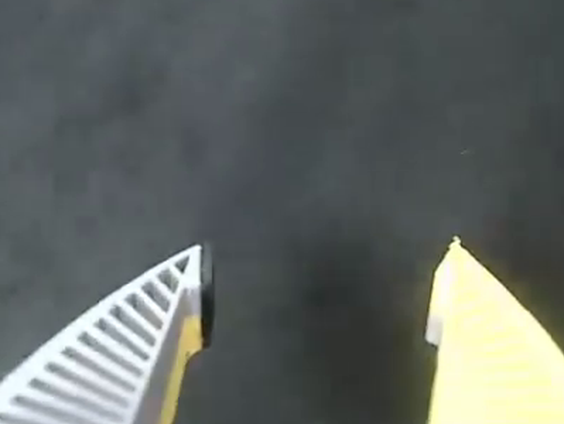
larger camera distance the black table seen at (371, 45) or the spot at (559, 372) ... The black table seen at (371, 45)
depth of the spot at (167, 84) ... 17cm
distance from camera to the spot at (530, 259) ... 17cm
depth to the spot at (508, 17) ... 18cm
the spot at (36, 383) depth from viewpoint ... 9cm
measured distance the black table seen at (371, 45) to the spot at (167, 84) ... 6cm
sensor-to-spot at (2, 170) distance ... 17cm
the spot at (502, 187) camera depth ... 17cm
